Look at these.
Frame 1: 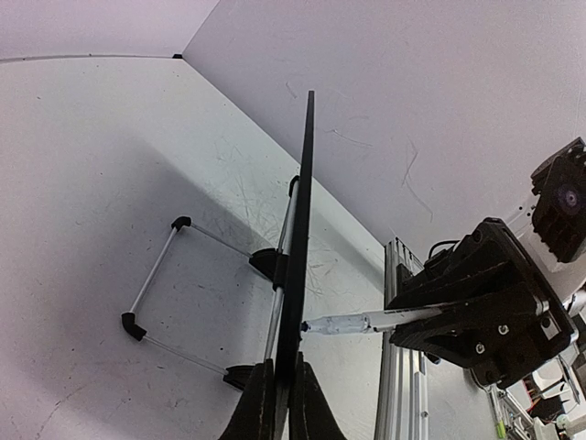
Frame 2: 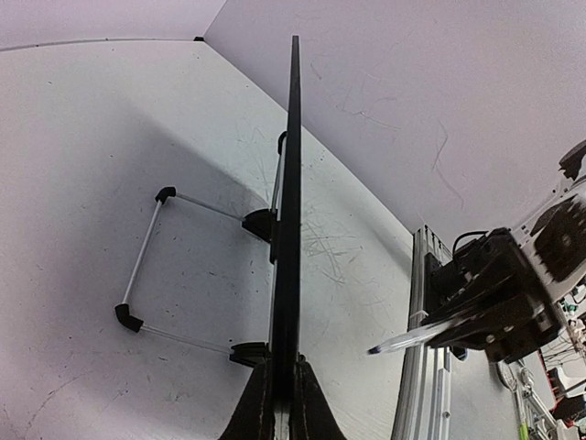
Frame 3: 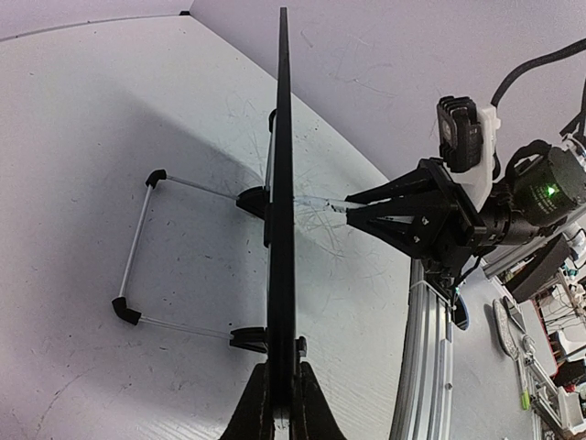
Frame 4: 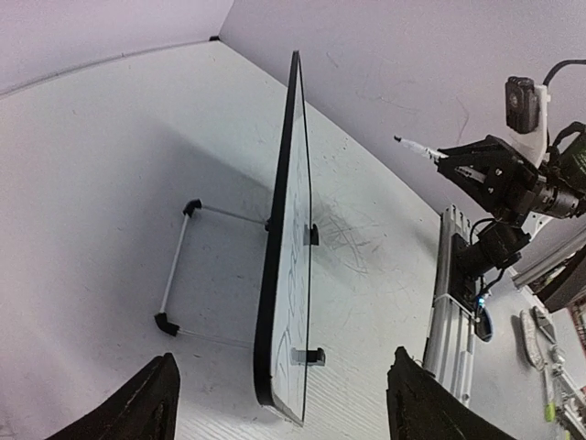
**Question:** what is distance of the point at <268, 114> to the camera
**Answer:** 58.1 cm

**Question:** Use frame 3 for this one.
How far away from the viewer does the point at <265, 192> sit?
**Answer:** 36.9 cm

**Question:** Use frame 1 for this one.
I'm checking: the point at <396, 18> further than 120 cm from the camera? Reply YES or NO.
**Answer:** NO

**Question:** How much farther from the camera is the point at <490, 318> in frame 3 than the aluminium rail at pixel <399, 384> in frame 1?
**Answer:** 21.9 cm

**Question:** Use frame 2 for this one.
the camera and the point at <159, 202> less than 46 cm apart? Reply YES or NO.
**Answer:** YES

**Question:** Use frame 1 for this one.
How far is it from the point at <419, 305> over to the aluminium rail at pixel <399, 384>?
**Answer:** 34.0 cm

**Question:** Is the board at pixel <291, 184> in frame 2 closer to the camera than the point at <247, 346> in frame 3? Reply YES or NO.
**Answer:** YES

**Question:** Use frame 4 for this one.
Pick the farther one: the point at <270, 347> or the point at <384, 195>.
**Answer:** the point at <384, 195>

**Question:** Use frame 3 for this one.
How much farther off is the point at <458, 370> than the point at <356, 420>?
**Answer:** 15.0 cm

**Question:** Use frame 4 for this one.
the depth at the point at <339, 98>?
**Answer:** 69.3 cm

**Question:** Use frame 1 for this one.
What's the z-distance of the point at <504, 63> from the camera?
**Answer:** 52.8 cm

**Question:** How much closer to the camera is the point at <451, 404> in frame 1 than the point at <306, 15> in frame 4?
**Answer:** 16.6 cm

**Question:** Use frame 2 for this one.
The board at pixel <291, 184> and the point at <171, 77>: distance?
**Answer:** 48.7 cm

